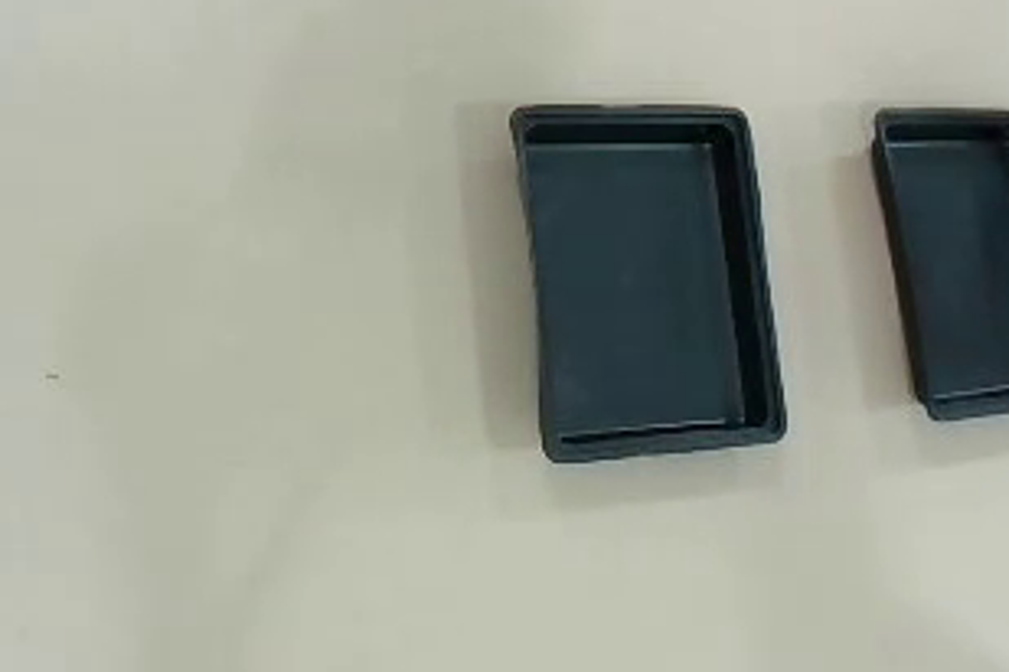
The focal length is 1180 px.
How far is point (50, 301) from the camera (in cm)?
56.9
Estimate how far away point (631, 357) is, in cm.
64.2
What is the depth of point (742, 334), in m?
0.650
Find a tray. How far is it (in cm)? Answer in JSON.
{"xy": [657, 347], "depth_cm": 64.6}
